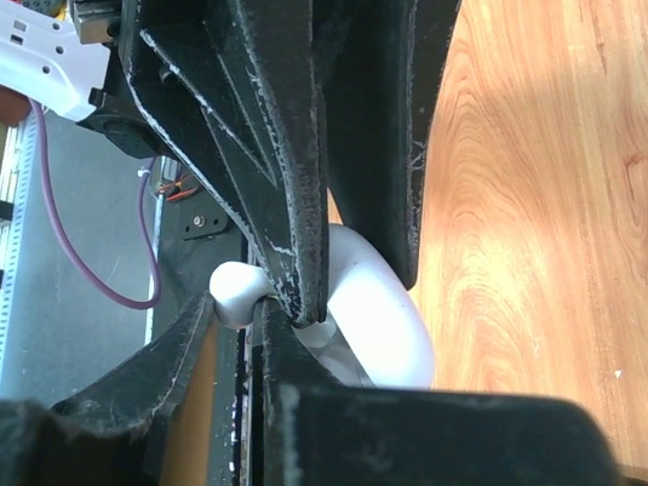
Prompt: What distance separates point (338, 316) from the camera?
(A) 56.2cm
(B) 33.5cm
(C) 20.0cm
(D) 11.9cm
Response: (D) 11.9cm

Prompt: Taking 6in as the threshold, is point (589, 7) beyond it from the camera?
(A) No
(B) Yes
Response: (B) Yes

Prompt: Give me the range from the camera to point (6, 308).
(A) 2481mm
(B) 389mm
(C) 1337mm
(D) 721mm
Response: (D) 721mm

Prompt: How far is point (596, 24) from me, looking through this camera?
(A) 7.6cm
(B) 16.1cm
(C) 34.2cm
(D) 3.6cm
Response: (C) 34.2cm

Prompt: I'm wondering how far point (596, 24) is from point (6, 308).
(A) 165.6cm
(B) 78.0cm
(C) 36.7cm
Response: (B) 78.0cm

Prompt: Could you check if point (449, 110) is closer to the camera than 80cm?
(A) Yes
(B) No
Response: (A) Yes

